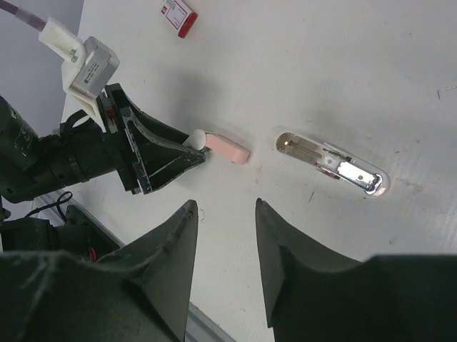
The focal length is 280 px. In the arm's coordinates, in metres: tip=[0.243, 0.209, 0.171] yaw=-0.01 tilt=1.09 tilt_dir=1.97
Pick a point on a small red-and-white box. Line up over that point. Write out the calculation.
Small red-and-white box: at (180, 16)
Going straight down, the gripper lands at: (323, 200)
Offset right in the image ≈ -0.192 m
Offset up in the image ≈ 0.257 m
Image right, in the arm's axes = (cos(yaw), sin(yaw)) = (cos(-0.01), sin(-0.01)) = (1.000, -0.010)
Image up, in the arm's axes = (-sin(yaw), cos(yaw)) = (0.010, 1.000)
Move = offset right × image right + offset up × image up = -0.192 × (1.000, -0.010) + 0.257 × (0.010, 1.000) = (-0.189, 0.259) m
New position = tip + move = (0.243, 0.209) + (-0.189, 0.259) = (0.054, 0.468) m
Length of the move = √((-0.189)² + 0.259²) = 0.321 m
Lined up to begin with (within 0.02 m)? 0.321 ≥ 0.02, so no
